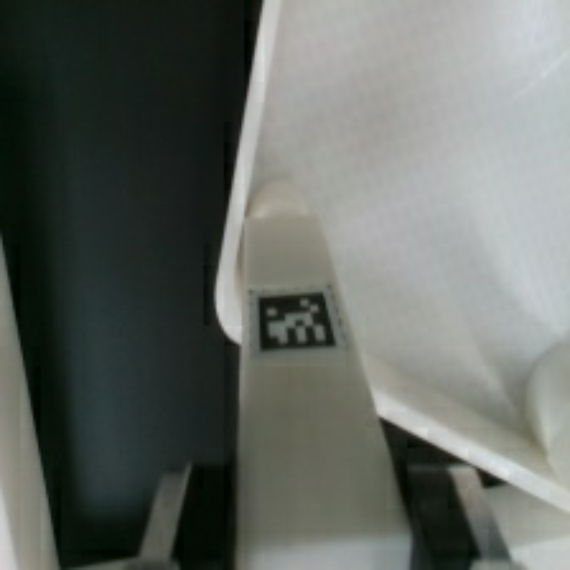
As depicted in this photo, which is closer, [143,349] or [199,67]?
[199,67]

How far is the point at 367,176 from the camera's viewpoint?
0.198 metres

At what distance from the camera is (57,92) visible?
18.2 cm

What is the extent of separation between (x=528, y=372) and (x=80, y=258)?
0.238 metres

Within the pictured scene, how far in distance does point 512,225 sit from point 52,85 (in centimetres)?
22.6

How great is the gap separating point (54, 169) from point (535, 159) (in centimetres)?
23.3

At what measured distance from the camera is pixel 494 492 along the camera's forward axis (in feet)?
0.763

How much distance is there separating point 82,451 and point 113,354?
37mm

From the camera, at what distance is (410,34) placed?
18.7 centimetres

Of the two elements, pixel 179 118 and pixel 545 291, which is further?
pixel 545 291

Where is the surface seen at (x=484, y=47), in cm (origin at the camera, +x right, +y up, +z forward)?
(9.2, 6.2, 19.0)

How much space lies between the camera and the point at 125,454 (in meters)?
0.218

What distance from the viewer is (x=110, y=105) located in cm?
18.5

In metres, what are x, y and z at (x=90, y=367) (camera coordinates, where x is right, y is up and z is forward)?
(-0.102, -0.025, 0.208)

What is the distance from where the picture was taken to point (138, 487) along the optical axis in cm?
22.3

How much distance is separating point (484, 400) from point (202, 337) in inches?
6.14

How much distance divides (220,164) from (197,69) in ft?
0.085

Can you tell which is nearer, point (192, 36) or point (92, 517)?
point (192, 36)

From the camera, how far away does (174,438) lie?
0.717 feet

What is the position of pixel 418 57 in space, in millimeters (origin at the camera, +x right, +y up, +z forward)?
(61, 59, 189)

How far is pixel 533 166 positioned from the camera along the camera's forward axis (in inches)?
7.98
